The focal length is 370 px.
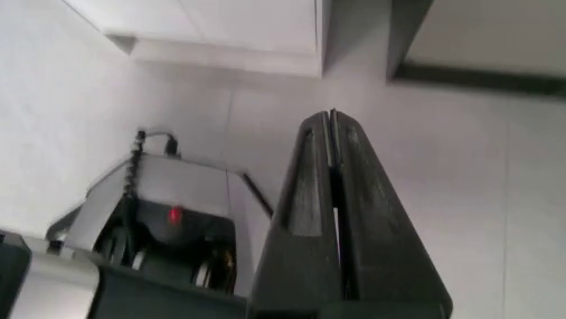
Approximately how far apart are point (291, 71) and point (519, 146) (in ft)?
1.939

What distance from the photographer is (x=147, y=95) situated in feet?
3.098

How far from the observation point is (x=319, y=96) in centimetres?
89.6

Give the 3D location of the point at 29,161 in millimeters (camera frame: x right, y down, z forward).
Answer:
(-660, 5, 991)

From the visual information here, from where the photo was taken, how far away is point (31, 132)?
3.231 feet

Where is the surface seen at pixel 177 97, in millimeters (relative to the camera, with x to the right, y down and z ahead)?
(-265, -156, 935)

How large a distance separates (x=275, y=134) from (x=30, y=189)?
2.167 ft

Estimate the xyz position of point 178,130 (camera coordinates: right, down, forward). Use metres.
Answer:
(-0.264, -0.075, 0.945)

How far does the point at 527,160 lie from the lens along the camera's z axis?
86.3 centimetres

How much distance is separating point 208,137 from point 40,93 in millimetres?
458

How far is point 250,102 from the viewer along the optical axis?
0.912 meters

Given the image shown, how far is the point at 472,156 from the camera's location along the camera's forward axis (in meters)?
0.869

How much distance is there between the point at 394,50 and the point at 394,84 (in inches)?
3.63

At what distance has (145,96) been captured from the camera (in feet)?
3.101

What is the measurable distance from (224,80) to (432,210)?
60.6cm

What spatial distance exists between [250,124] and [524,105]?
67.6 centimetres

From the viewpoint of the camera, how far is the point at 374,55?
891 millimetres

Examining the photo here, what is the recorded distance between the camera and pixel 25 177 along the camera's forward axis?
99.5 cm
